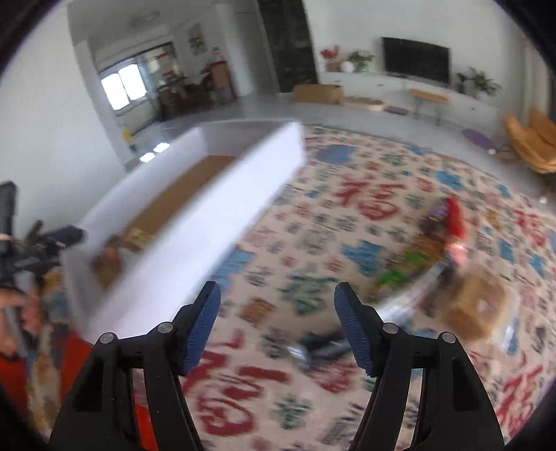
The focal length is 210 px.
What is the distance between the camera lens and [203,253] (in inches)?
10.96

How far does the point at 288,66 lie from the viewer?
253.8cm

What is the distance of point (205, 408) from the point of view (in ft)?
0.549

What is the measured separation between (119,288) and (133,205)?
1.051 ft

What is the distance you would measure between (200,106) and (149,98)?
1564 mm

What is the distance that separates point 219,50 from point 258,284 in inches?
178.79

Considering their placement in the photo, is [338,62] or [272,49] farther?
[272,49]

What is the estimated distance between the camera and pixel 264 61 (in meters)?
3.151

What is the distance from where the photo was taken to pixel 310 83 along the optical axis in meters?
2.551

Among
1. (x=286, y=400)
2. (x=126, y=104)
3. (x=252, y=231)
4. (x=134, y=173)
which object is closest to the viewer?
(x=286, y=400)

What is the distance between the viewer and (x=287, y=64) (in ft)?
8.311

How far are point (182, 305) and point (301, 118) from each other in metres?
2.308

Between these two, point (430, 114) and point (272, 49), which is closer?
point (430, 114)

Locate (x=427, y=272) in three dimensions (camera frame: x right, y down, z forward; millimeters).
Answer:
(178, 50, 200)

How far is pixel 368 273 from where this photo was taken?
0.249m

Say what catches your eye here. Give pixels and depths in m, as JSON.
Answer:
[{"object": "patterned cloth", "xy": [365, 208], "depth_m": 0.324}]

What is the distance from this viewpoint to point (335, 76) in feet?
7.356

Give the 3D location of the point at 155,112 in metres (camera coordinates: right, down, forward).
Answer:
(-2.764, -2.705, 3.839)
